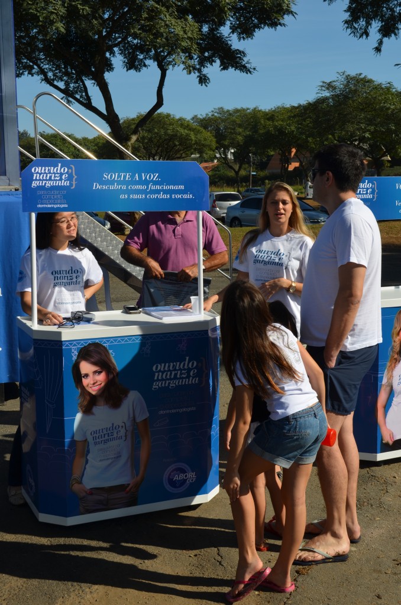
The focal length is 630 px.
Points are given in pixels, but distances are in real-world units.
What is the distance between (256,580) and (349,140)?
3855 cm

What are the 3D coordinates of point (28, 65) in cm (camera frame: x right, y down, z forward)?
(-597, -825, 2203)

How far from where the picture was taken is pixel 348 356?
3.32 m

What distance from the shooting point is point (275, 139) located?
59.9 meters

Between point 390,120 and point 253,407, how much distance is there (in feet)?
124

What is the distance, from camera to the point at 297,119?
163 feet

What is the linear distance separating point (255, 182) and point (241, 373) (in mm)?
72907

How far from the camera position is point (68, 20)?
1886 cm

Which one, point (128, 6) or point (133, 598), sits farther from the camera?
point (128, 6)

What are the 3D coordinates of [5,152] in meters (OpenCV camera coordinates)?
(-2.03, -1.56, 6.61)

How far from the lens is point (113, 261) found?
6879 mm

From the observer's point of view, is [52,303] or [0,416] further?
[0,416]

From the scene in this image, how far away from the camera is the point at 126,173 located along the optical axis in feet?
11.7

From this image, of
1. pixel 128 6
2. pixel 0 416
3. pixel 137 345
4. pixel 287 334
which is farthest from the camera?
pixel 128 6

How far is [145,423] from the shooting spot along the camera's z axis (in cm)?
361

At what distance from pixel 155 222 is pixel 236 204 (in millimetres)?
23199

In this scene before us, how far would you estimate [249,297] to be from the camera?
9.34ft

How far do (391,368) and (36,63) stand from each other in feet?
68.4

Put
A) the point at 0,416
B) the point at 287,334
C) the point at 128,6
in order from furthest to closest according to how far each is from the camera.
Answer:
the point at 128,6 → the point at 0,416 → the point at 287,334

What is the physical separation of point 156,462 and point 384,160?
4221cm

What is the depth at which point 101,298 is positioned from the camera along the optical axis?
11.6 m

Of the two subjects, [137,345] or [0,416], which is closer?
[137,345]

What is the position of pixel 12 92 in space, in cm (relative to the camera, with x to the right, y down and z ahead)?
(-193, -216, 652)
